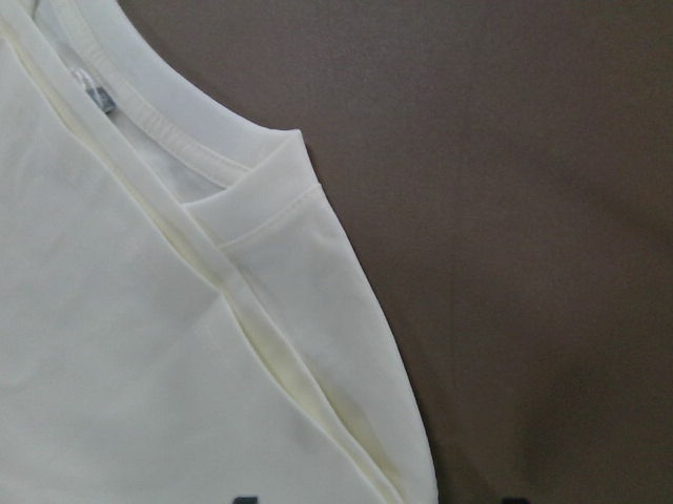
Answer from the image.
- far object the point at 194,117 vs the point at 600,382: point at 194,117
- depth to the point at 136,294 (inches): 7.9
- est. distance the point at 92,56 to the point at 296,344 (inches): 6.2
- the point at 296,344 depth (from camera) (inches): 7.0
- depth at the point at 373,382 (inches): 6.7
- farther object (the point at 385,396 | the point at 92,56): point at 92,56
